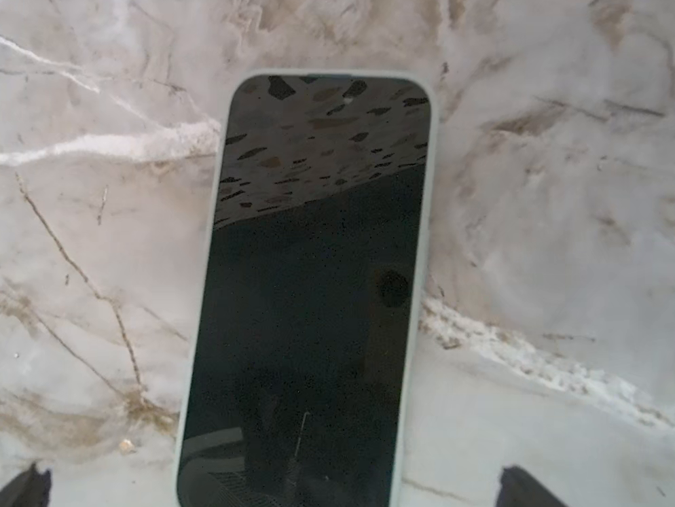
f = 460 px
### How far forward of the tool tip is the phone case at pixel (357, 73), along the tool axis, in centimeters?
Roughly 10.0 centimeters.

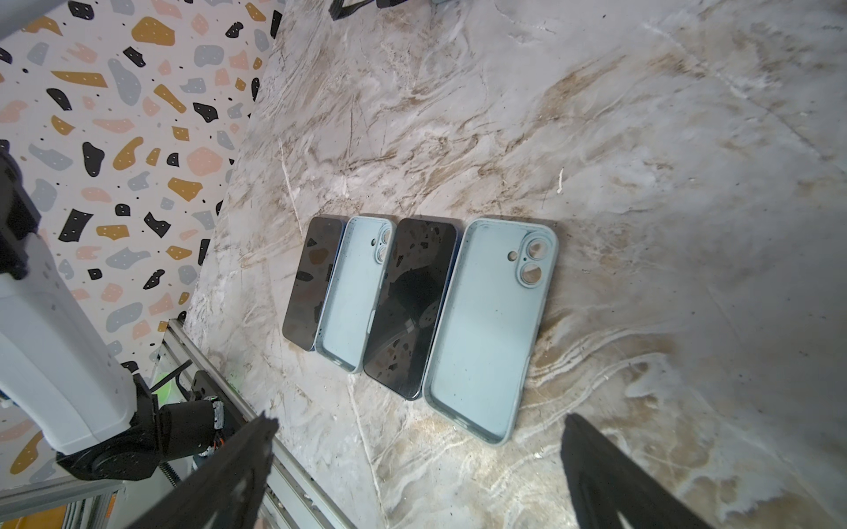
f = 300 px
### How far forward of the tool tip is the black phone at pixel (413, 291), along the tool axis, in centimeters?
Roughly 16.8 centimeters.

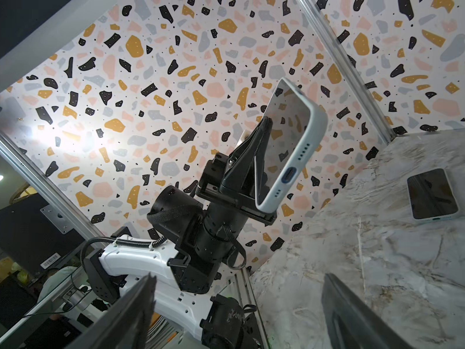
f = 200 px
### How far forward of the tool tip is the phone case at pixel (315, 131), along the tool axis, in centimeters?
Roughly 3.8 centimeters.

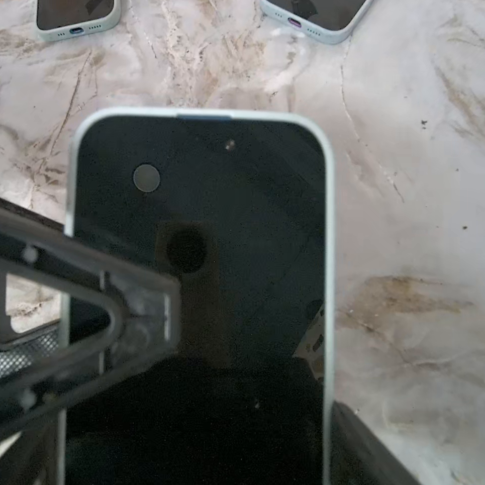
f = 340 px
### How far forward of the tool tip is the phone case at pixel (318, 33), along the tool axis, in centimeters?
Roughly 21.4 centimeters.

